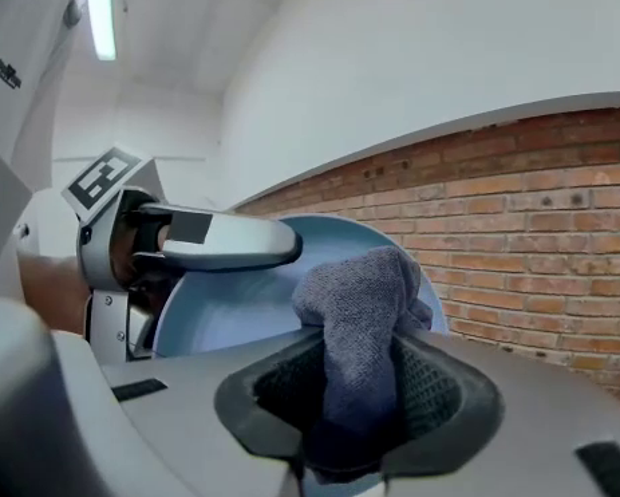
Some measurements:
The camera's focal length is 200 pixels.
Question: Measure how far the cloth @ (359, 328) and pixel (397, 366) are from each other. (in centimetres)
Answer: 3 cm

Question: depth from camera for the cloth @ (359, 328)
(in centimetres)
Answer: 9 cm

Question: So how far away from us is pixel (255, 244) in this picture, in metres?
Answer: 0.12 m

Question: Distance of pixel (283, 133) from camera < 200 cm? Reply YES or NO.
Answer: YES

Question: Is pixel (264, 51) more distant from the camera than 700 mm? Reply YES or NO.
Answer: YES

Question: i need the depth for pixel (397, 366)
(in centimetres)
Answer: 9 cm

